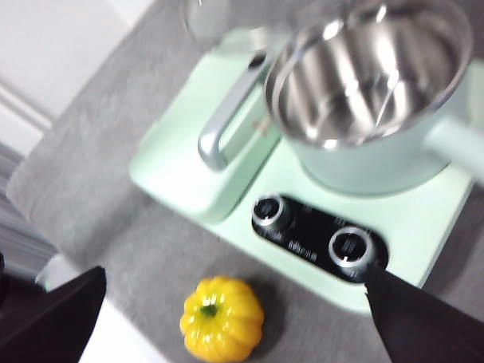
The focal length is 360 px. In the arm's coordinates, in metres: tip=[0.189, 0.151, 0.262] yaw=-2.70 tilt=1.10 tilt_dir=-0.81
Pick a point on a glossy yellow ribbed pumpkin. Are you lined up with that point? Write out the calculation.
Glossy yellow ribbed pumpkin: pixel (222, 319)
Going straight down, the gripper lands: below the picture
Offset right in the picture ≈ -0.120 m
Offset up in the picture ≈ 0.051 m
Picture right, in the arm's axes = (cos(yaw), sin(yaw)) = (cos(-2.70), sin(-2.70)) = (-0.904, -0.427)
Picture up, in the arm's axes = (-sin(yaw), cos(yaw)) = (0.427, -0.904)
Move = offset right · picture right + offset up · picture up = -0.120 · (-0.904, -0.427) + 0.051 · (0.427, -0.904) = (0.130, 0.005) m
New position = tip + move = (0.189, 0.151) + (0.130, 0.005) = (0.319, 0.156) m
Length of the move = √(0.130² + 0.005²) = 0.130 m
Lined up (within 0.02 m)? 0.130 ≥ 0.02, so no
